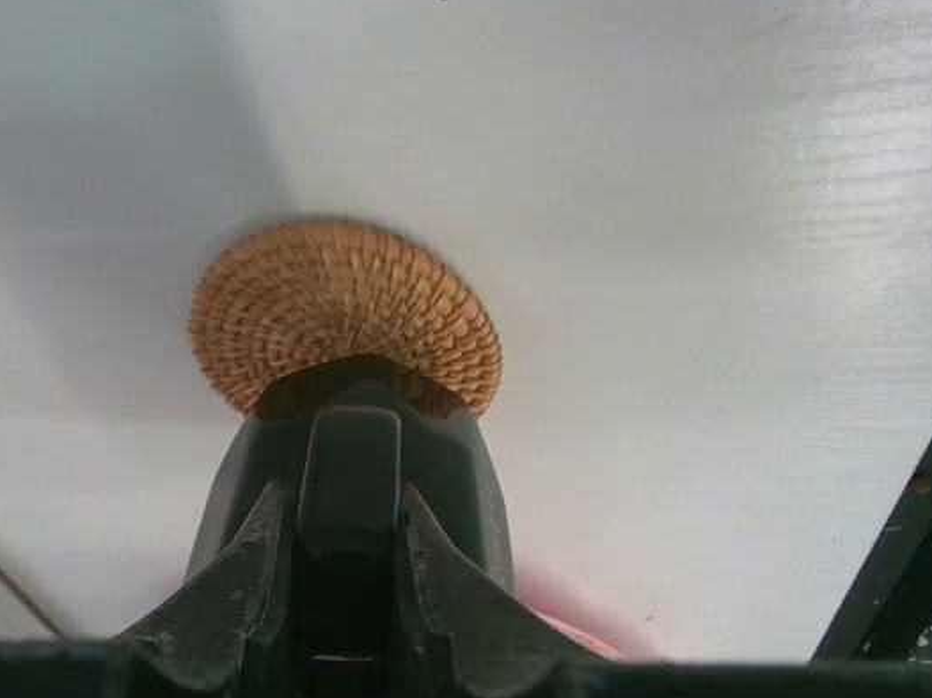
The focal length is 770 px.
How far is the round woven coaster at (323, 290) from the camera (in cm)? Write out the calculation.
Actual size: about 9.1 cm
Edges: (190, 315), (487, 317)
Size in the image = sqrt((487 - 190)^2 + (317 - 315)^2) = 297 px
Depth = focal length * actual size / size in the image = 770 * 9.1 / 297 = 23.6 cm
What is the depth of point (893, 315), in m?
0.20
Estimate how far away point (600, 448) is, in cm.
25.5
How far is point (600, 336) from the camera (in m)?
0.22
